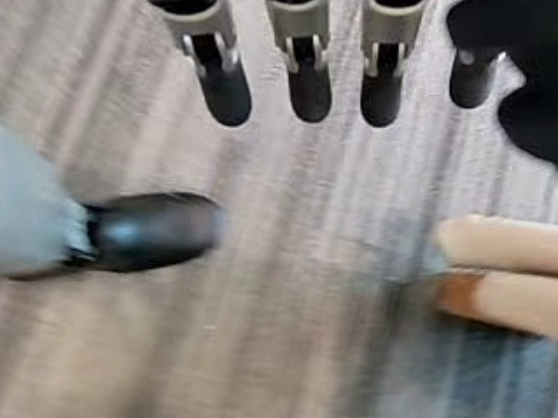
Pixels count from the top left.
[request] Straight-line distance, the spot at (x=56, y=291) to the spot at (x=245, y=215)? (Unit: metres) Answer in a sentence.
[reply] The distance is about 0.183 meters.
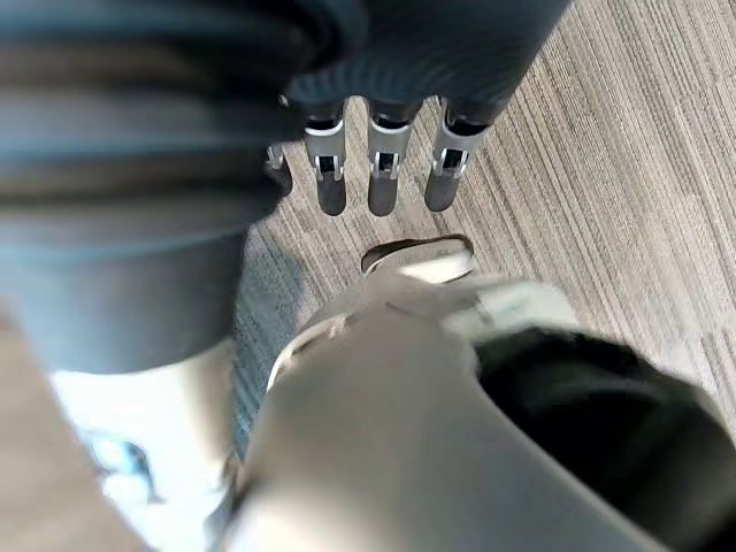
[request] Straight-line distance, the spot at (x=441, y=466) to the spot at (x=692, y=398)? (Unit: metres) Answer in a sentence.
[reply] The distance is about 0.093 meters.
